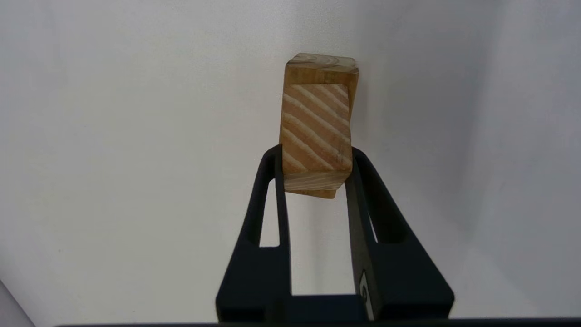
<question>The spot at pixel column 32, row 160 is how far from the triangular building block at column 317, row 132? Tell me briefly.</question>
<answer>That's roughly 25.0 cm.</answer>
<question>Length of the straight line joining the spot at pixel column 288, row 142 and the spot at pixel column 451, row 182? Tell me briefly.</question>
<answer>11.3 cm or so.</answer>
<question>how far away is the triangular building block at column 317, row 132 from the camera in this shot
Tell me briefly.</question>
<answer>About 11.1 cm from the camera.</answer>
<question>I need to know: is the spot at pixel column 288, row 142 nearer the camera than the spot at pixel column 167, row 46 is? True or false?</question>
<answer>true</answer>
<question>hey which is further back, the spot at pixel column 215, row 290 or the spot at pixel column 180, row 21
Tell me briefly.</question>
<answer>Probably the spot at pixel column 215, row 290.</answer>
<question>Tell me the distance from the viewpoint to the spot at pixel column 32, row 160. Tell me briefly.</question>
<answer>That's 23.2 cm.</answer>
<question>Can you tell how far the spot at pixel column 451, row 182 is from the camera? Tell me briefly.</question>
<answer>I'd say 17.0 cm.</answer>
